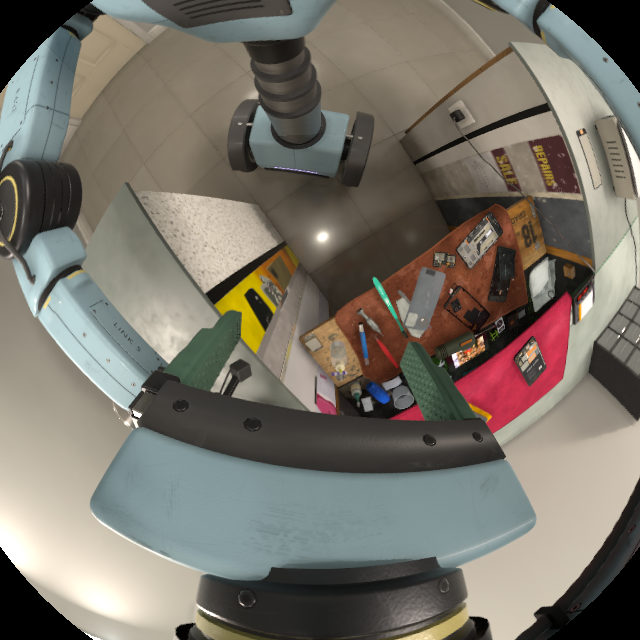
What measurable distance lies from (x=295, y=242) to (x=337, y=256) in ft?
0.754

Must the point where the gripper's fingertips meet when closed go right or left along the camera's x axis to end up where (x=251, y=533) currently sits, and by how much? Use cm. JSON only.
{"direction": "left", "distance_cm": 1.6}

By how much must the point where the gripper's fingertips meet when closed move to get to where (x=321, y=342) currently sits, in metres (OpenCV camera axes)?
(0.000, 0.045, 0.452)

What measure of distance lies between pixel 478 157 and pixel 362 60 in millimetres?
939

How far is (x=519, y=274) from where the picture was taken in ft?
1.678

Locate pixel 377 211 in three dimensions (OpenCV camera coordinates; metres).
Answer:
(0.294, -0.554, 1.096)

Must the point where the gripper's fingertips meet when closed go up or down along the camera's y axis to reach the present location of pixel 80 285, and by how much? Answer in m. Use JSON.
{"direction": "up", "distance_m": 0.046}

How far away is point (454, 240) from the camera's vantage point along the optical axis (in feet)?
1.600

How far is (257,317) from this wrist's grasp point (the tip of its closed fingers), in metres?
0.354

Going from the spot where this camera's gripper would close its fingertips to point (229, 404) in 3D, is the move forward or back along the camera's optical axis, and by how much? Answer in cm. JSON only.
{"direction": "back", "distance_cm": 9.3}

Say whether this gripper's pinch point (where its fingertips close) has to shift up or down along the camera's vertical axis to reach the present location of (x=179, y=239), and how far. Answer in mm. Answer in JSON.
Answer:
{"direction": "up", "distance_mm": 157}

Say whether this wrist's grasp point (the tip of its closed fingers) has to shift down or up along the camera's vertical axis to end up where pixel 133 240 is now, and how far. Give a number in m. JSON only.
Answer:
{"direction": "up", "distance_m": 0.149}

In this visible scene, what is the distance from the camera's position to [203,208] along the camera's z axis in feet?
1.642

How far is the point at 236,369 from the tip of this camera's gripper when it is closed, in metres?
0.207

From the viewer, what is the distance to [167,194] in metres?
0.372

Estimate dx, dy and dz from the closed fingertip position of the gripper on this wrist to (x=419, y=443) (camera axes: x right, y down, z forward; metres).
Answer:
(0.025, 0.022, -0.095)

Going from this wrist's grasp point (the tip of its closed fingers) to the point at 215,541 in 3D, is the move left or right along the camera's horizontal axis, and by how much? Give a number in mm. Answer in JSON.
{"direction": "left", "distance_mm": 22}

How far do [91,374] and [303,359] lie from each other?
46.5 centimetres

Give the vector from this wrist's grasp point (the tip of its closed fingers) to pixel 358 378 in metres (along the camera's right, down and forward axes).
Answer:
(0.106, 0.154, 0.502)

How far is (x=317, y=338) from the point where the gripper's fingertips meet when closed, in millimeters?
447
